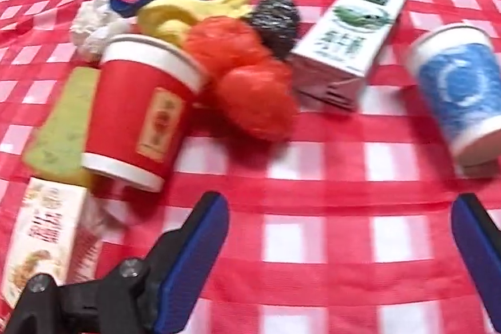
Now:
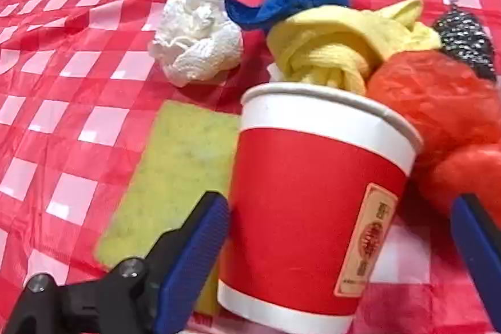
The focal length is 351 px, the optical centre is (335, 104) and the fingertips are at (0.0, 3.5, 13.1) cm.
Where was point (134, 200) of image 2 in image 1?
[50, 124]
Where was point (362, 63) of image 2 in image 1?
[188, 29]
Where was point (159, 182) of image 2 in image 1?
[65, 112]
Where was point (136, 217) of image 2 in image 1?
[50, 134]
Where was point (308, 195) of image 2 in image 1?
[122, 92]
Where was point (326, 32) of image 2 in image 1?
[165, 12]
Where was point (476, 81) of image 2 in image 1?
[239, 28]
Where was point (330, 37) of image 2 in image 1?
[168, 15]
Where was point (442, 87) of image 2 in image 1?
[220, 34]
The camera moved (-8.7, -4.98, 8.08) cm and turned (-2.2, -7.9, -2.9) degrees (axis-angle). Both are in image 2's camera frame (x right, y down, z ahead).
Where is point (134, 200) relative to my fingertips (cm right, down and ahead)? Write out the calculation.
Same point in image 1: (50, 124)
Lens distortion: too large to triangulate
Estimated depth ≈ 14.6 cm
Right of the camera ≈ -9.8 cm
Down from the camera ≈ 4.6 cm
From the fingertips = (right, down, depth) - fingertips = (-9.8, 4.6, 14.6) - (0.0, 3.5, 13.1) = (-9.8, 1.1, 1.5) cm
Would closing now pinch that exact spot? no
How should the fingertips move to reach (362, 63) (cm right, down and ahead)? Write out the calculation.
Same point in image 1: (188, 29)
Lens distortion: too large to triangulate
Estimated depth ≈ 17.5 cm
Right of the camera = (x - centre x) * depth / focal length = (362 - 335) * 17.5 / 351 = 1.3 cm
Down from the camera = (y - centre y) * depth / focal length = (63 - 104) * 17.5 / 351 = -2.0 cm
From the fingertips = (right, down, depth) - fingertips = (1.3, -2.0, 17.5) - (0.0, 3.5, 13.1) = (1.3, -5.5, 4.4) cm
Would closing now pinch that exact spot? no
